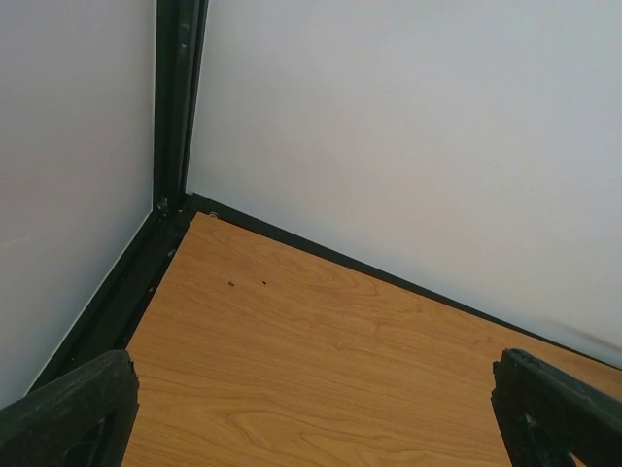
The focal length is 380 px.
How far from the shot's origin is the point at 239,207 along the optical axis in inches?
18.95

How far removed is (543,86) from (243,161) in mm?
291

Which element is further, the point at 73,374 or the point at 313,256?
the point at 313,256

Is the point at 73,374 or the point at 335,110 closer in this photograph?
the point at 73,374

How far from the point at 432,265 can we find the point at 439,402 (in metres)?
0.160

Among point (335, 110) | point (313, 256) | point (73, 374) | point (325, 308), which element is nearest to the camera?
point (73, 374)

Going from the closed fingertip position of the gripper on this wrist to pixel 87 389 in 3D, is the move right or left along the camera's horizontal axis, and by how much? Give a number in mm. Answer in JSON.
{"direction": "left", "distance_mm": 45}

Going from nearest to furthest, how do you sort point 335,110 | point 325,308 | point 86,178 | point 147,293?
point 86,178, point 335,110, point 147,293, point 325,308

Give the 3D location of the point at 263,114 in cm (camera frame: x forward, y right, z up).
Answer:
(37.4, -4.3, 11.8)

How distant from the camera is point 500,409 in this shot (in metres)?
0.091

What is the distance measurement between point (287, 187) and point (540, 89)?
0.259 meters

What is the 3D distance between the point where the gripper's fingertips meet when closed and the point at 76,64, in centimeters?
23.5

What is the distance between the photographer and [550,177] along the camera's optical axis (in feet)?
1.154

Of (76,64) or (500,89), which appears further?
(500,89)

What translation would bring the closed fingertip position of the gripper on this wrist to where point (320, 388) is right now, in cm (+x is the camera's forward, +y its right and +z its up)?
(28.0, 1.1, -11.7)

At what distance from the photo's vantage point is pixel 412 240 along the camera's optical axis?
1.497 ft

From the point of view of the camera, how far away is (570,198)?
14.32 inches

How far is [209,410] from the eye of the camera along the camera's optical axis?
1.085ft

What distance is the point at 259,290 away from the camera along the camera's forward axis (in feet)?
1.355

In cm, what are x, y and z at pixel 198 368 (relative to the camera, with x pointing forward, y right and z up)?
(34.7, -10.0, -12.2)

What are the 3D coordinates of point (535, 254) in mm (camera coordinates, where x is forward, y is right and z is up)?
(426, 258, -22)

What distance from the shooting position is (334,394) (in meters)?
0.376

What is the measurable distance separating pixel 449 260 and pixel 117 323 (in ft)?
1.241

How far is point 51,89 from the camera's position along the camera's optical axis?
21.4cm

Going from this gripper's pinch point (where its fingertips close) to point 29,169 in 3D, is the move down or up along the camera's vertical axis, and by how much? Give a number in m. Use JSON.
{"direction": "up", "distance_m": 0.073}

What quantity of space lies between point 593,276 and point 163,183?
50.6 centimetres

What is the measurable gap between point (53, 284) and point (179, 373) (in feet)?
0.419
